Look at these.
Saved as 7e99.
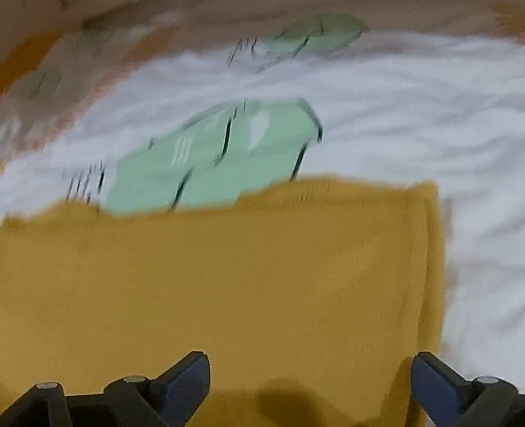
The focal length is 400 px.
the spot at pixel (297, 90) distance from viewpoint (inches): 18.3
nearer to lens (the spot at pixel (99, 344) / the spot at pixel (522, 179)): spot at pixel (99, 344)
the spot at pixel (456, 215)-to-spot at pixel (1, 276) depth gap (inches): 2.5
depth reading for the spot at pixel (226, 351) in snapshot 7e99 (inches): 7.2
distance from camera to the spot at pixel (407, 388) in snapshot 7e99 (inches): 5.5
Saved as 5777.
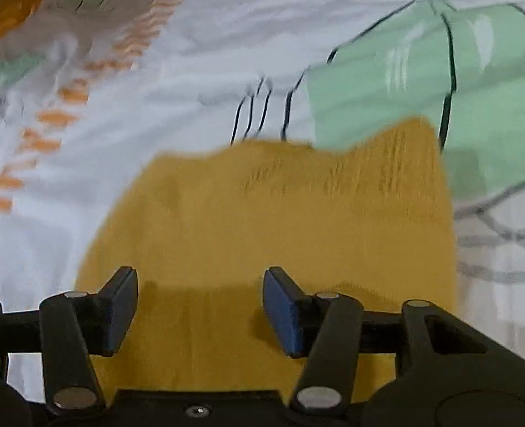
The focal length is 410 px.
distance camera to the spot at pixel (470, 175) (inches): 8.9
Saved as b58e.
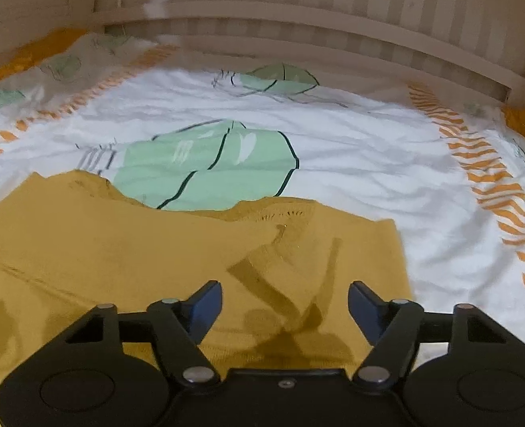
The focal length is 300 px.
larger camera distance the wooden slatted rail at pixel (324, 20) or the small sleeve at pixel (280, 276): wooden slatted rail
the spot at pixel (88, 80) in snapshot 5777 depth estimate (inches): 19.3
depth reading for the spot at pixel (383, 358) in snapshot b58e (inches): 2.3
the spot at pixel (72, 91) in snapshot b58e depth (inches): 23.6
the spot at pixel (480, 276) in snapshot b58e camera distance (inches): 8.3
